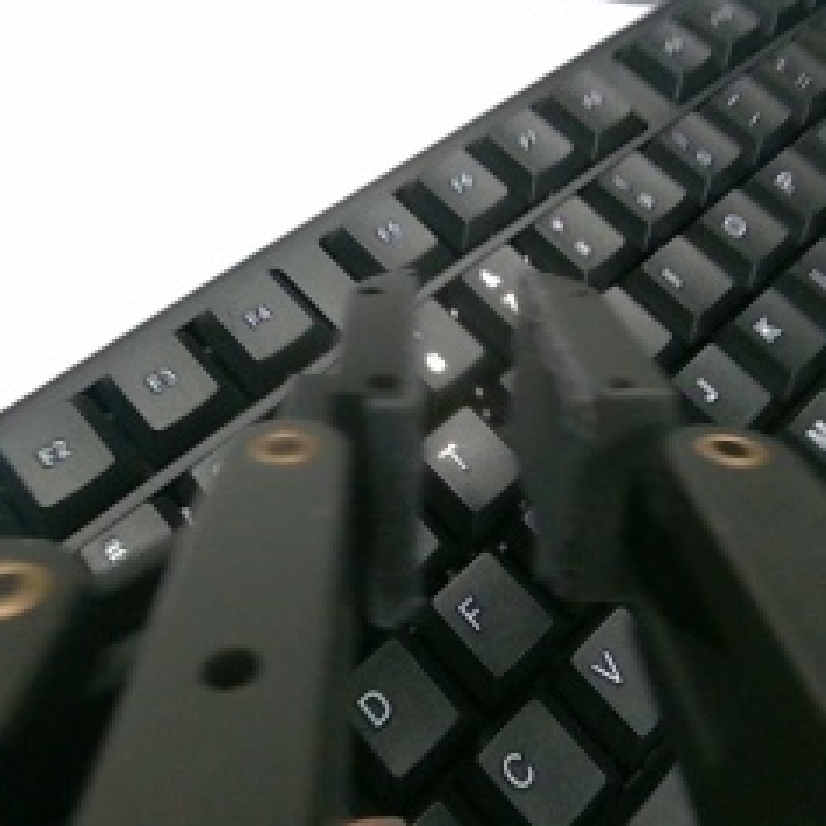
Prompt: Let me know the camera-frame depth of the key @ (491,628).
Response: 4.2 in or so.

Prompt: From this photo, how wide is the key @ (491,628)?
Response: Probably around 0.6 in.

